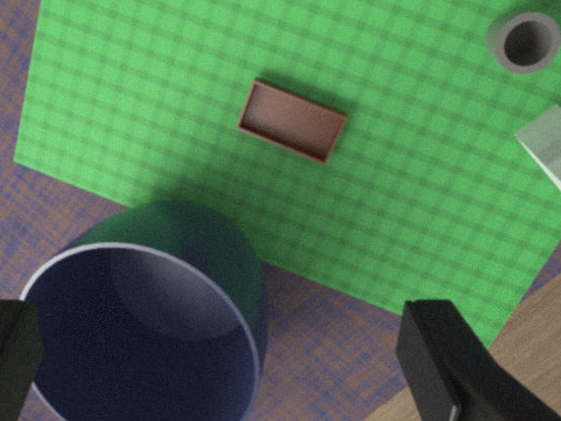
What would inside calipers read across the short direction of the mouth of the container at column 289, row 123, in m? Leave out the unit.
0.031

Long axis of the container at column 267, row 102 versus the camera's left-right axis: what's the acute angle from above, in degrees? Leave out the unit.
22

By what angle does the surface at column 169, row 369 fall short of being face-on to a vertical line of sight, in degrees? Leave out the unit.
77

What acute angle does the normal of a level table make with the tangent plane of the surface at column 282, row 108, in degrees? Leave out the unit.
90

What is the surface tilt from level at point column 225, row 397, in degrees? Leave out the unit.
86

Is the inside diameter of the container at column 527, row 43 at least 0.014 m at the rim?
Yes

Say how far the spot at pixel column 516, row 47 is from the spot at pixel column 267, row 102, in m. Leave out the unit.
0.152

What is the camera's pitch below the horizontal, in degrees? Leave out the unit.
68

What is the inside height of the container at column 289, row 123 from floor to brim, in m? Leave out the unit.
0.013

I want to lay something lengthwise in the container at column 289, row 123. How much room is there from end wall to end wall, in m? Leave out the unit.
0.061

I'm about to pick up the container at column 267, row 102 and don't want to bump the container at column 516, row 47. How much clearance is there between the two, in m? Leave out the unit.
0.088

